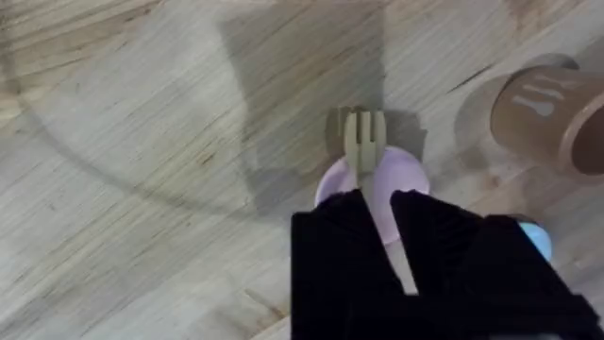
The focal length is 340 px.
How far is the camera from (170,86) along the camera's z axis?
194mm

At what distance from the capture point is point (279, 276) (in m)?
0.265

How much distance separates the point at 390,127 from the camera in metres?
0.224

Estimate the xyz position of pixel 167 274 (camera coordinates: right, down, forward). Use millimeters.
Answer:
(-95, 73, 249)

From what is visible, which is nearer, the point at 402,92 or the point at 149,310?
the point at 402,92

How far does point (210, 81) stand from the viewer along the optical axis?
0.196 metres

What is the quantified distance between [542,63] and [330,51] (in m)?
0.139

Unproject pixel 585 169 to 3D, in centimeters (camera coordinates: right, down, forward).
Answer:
(16.2, -0.2, 19.4)

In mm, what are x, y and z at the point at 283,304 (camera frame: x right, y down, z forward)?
(-13, 106, 278)

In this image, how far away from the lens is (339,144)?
0.735ft

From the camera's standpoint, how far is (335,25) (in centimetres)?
19.3

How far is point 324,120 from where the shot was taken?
0.216 metres

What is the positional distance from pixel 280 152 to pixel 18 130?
0.149 meters

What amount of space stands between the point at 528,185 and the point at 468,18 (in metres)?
0.139

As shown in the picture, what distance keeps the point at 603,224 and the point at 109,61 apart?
387 mm

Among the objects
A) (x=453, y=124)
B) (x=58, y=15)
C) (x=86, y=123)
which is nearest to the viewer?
(x=58, y=15)

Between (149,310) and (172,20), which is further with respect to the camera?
(149,310)

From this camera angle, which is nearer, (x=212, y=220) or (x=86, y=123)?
(x=86, y=123)

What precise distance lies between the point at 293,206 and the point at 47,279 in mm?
176

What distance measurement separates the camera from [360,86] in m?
0.209

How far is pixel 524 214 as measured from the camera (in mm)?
273

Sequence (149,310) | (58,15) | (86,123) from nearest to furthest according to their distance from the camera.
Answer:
(58,15) → (86,123) → (149,310)

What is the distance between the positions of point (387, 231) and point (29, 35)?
0.241 meters
